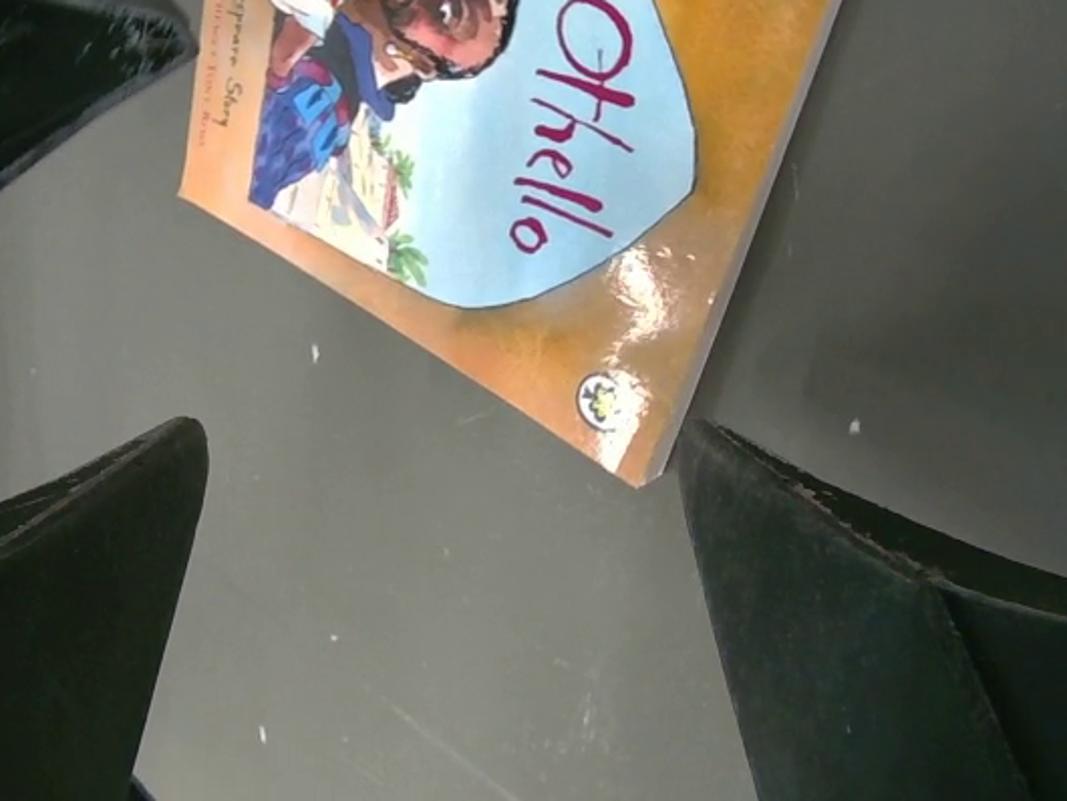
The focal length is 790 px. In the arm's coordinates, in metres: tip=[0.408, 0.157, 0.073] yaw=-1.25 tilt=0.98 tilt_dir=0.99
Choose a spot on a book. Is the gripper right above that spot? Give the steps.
Book: at (508, 67)
Going straight down, the gripper lands at: (579, 391)
Error right in the picture ≈ -0.020 m
Error up in the picture ≈ 0.073 m
Picture right, in the arm's axes = (cos(yaw), sin(yaw)) = (cos(-1.25), sin(-1.25)) = (0.315, -0.949)
Picture up, in the arm's axes = (-sin(yaw), cos(yaw)) = (0.949, 0.315)
Move = error right × picture right + error up × picture up = -0.020 × (0.315, -0.949) + 0.073 × (0.949, 0.315) = (0.063, 0.042) m
Target = tip + move = (0.408, 0.157) + (0.063, 0.042) = (0.471, 0.199) m
Distance to move = √(0.063² + 0.042²) = 0.076 m
Lined up (within 0.02 m)? 0.076 ≥ 0.02, so no
